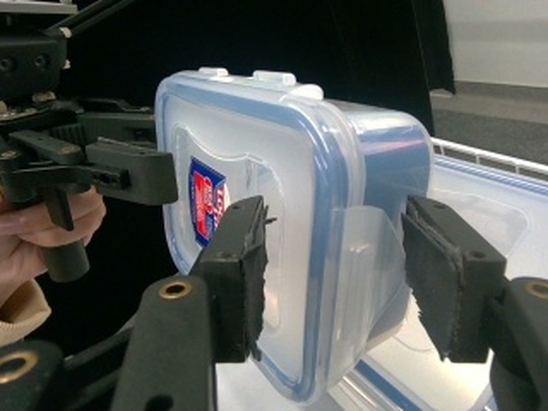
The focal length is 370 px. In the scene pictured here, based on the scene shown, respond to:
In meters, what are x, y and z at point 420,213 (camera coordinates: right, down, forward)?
(0.037, 0.002, 0.090)

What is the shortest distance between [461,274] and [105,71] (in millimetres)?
1154

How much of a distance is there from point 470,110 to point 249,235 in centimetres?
195.9

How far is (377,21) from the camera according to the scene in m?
1.337

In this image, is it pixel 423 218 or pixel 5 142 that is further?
pixel 5 142

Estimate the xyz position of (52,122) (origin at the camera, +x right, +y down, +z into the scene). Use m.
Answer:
(-0.120, -0.045, 0.211)

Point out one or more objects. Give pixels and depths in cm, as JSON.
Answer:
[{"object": "small container", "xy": [285, 161], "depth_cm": 9.7}]

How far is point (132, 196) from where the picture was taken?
0.173 m

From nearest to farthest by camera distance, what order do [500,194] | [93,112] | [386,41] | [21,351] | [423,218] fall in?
1. [21,351]
2. [423,218]
3. [500,194]
4. [93,112]
5. [386,41]

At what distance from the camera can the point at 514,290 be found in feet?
0.214

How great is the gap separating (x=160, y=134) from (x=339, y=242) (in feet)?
0.486

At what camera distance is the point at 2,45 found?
8.02 inches

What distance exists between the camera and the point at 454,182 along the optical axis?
0.183 m

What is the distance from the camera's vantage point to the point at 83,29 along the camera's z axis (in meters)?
0.957

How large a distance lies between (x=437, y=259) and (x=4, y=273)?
0.306 meters

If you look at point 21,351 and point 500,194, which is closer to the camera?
point 21,351

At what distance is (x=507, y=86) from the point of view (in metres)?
1.732

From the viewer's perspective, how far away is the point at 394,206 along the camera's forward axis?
0.101 metres
